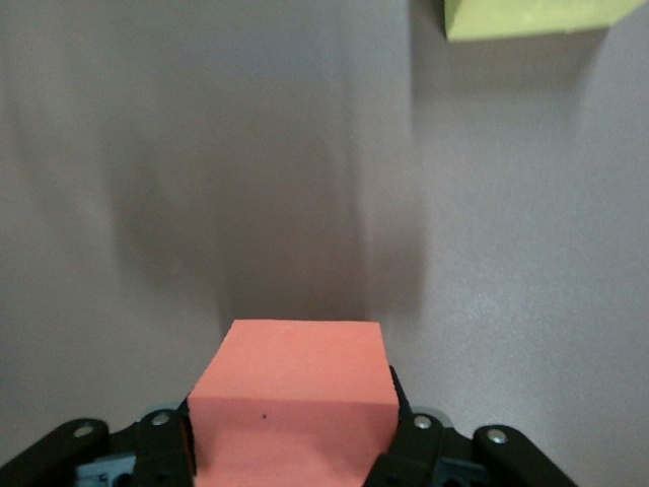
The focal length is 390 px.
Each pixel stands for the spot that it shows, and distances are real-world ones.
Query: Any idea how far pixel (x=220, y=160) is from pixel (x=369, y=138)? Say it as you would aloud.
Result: Seven centimetres
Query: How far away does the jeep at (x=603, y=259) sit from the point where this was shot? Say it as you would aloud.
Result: No jeep in this image
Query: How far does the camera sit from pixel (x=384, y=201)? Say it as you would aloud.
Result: Seventeen centimetres
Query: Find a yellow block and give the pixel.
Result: (x=526, y=16)
